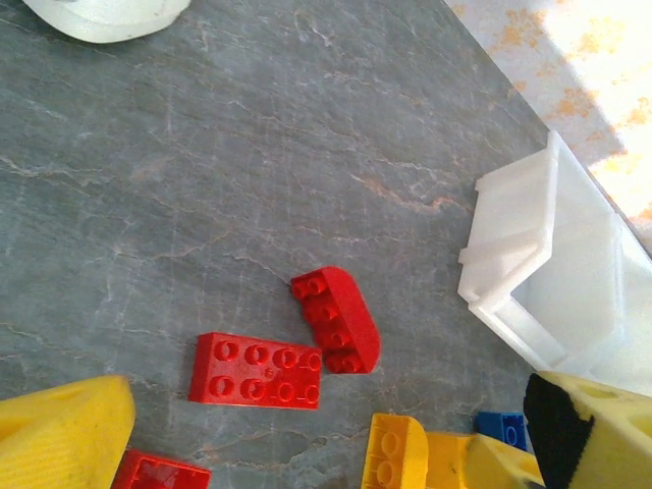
Query: Relative to the photo, should the curved yellow brick @ (397, 448) be pushed down or up so it arrives at the red lego @ (338, 316)?
Result: up
Query: Based on the image, is the red lego @ (338, 316) more than 1 centimeter across? (Y/N)
Result: Y
